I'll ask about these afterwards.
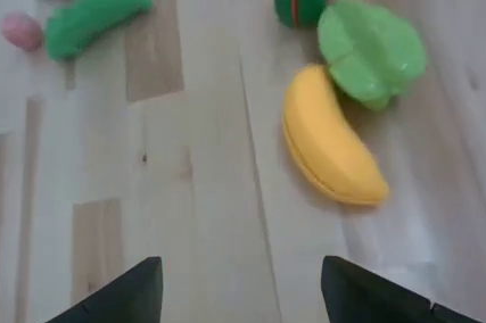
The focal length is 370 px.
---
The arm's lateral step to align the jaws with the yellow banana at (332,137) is 57 mm to the right.
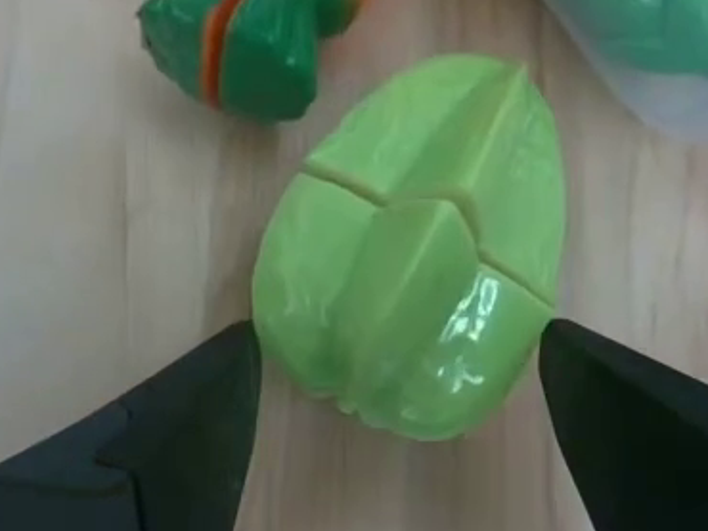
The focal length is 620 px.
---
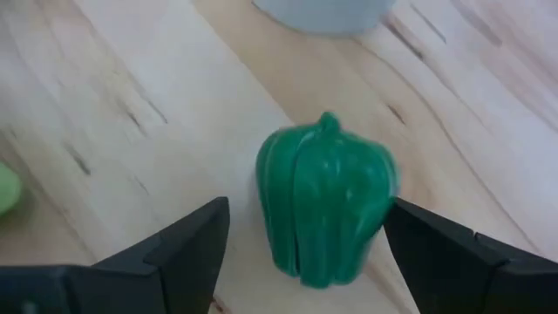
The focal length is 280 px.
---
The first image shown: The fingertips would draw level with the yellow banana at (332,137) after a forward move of 109 mm.
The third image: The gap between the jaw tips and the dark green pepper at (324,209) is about 29 mm.
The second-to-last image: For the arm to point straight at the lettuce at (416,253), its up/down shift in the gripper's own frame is 19 mm up.
